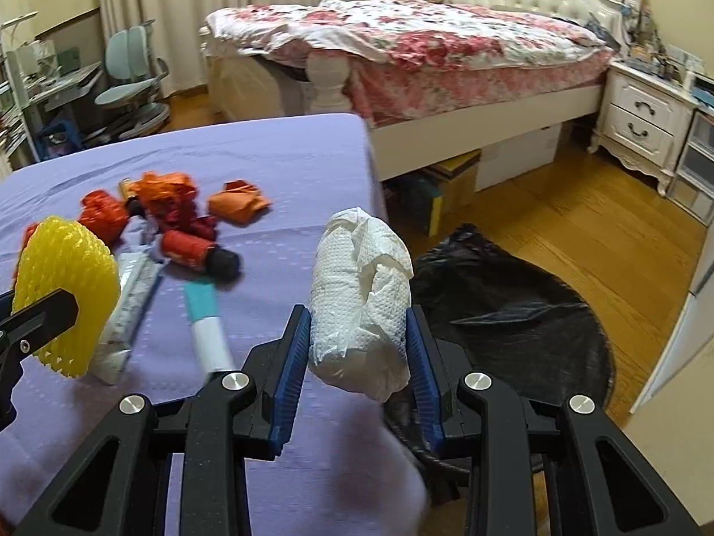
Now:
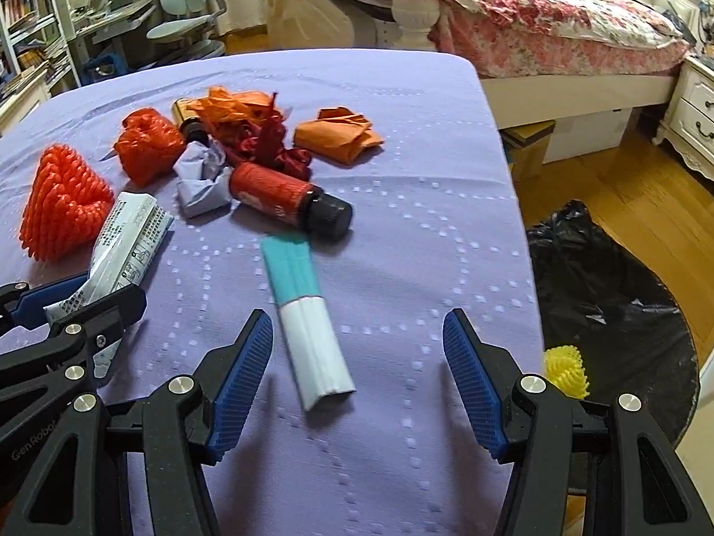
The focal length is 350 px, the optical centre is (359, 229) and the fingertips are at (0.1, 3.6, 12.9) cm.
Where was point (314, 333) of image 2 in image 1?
[210, 341]
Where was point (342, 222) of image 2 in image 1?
[233, 267]
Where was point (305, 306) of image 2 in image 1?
[206, 323]
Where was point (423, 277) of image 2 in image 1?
[288, 299]
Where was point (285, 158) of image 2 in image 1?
[197, 224]
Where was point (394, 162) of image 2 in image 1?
[278, 218]
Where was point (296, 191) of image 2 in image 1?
[202, 248]
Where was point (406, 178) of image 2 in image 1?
[285, 230]
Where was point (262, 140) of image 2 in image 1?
[181, 212]
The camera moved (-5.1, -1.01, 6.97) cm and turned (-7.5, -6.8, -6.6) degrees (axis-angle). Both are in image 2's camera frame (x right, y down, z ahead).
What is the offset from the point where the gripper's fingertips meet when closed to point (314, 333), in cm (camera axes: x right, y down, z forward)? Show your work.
Same point in image 1: (210, 341)
Lens distortion: too large to triangulate
Estimated depth ≈ 12.6 cm
Right of the camera ≈ -1.7 cm
Down from the camera ≈ 3.9 cm
Offset = (right, down, depth) − fingertips = (-1.7, 3.9, 12.6) − (0.1, 3.6, 12.9) = (-1.8, 0.3, -0.3) cm
Between the fingers? yes
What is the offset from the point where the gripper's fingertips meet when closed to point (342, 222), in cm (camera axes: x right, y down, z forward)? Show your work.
Same point in image 1: (233, 267)
Lens distortion: too large to triangulate
Estimated depth ≈ 16.7 cm
Right of the camera = (x − centre x) × depth ÷ focal length = (342 − 359) × 16.7 ÷ 350 = -0.8 cm
Down from the camera = (y − centre y) × depth ÷ focal length = (222 − 229) × 16.7 ÷ 350 = -0.3 cm
Offset = (right, down, depth) − fingertips = (-0.8, -0.3, 16.7) − (0.1, 3.6, 12.9) = (-0.9, -3.9, 3.8) cm
Between the fingers? no
